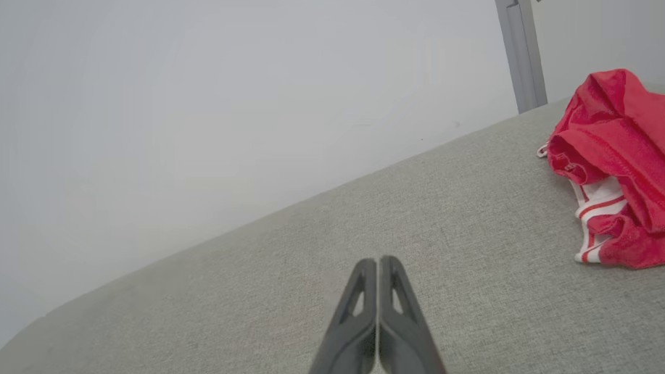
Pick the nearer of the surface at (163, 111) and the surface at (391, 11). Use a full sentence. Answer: Of the two, the surface at (163, 111) and the surface at (391, 11), the one nearest the camera is the surface at (391, 11).
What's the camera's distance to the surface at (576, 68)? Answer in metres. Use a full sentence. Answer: From the look of it, the surface at (576, 68) is 0.61 m from the camera.
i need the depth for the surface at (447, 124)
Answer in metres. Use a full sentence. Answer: Relative to the camera, the surface at (447, 124) sits at a depth of 0.61 m.
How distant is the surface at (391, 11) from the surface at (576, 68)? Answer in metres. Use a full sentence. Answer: Going straight from the surface at (576, 68) to the surface at (391, 11) covers 0.36 m.
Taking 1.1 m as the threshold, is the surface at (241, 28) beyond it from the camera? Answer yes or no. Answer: No
